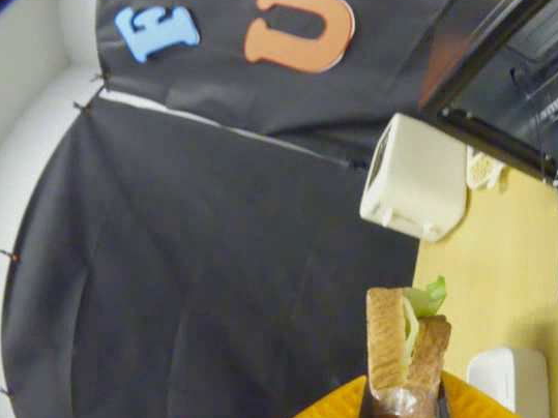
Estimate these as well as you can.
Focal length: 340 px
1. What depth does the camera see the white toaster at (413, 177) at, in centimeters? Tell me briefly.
I'd say 46.9 cm.
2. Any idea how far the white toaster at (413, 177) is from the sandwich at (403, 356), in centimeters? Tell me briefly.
~40.4 cm
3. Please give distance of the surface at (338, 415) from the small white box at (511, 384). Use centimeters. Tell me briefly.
~15.1 cm
